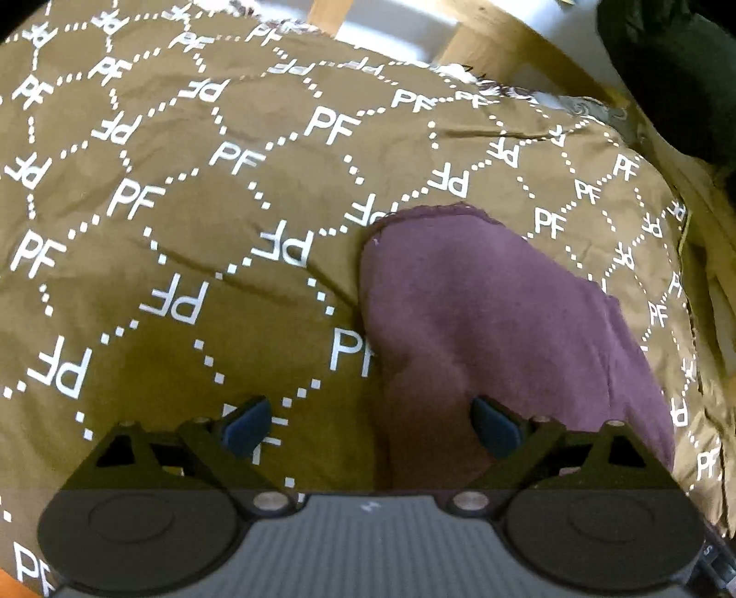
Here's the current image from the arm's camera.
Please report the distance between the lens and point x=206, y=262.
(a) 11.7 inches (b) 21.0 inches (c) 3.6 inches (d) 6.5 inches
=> d
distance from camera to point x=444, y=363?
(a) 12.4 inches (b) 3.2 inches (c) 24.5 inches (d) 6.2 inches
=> d
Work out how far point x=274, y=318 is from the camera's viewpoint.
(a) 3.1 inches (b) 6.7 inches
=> b
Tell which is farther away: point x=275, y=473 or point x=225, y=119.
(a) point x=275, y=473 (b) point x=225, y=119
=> b
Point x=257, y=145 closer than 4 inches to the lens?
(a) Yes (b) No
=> b
